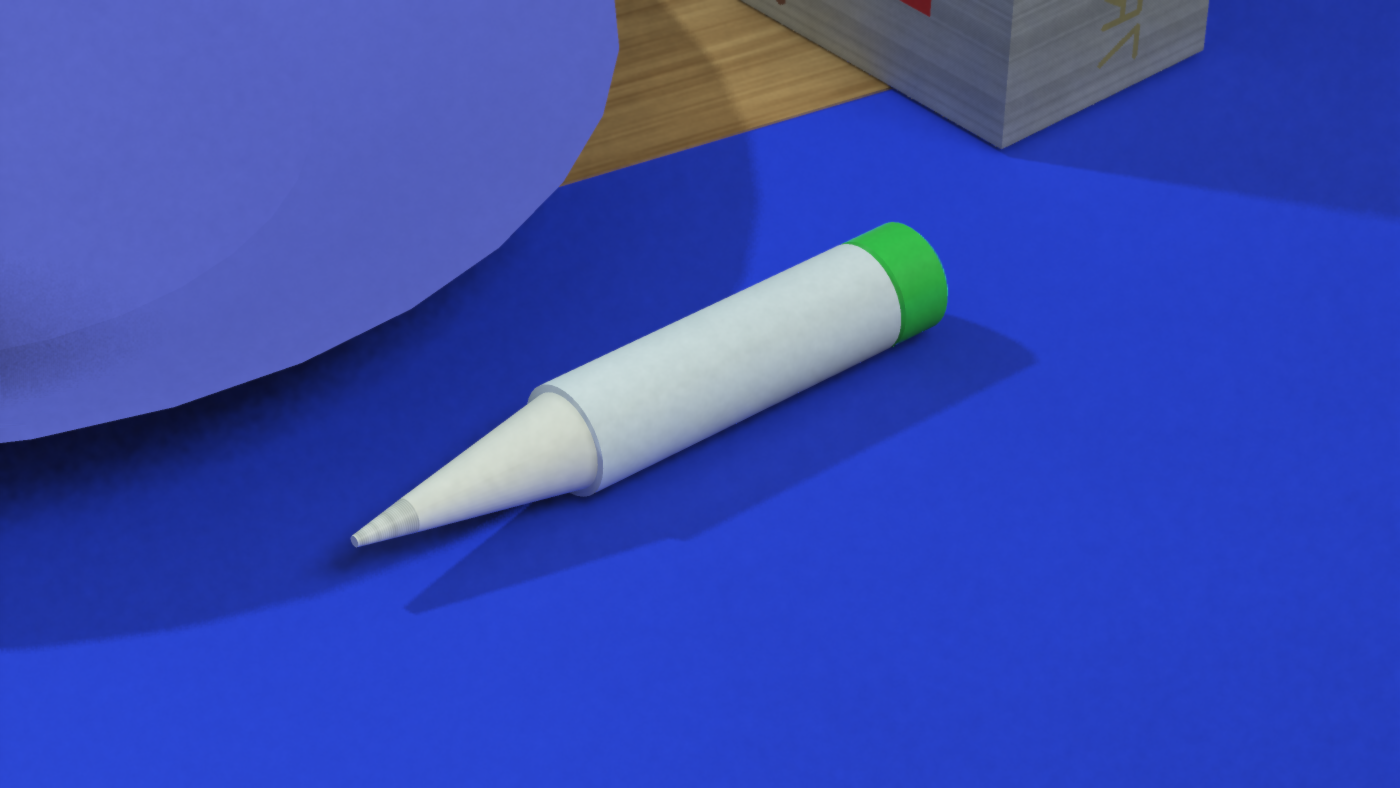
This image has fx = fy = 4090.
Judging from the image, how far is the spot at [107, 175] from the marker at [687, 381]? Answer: About 4.6 inches apart.
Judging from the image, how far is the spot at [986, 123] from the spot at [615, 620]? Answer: About 5.5 inches apart.
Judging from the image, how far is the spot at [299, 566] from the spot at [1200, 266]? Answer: About 6.3 inches apart.
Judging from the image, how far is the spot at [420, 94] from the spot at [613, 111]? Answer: About 1.4 inches apart.
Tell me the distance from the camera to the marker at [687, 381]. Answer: 23.5 inches from the camera.
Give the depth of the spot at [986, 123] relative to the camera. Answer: 26.6 inches, roughly.
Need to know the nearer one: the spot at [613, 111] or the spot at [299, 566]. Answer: Going with the spot at [299, 566].
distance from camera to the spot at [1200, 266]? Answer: Around 25.6 inches.
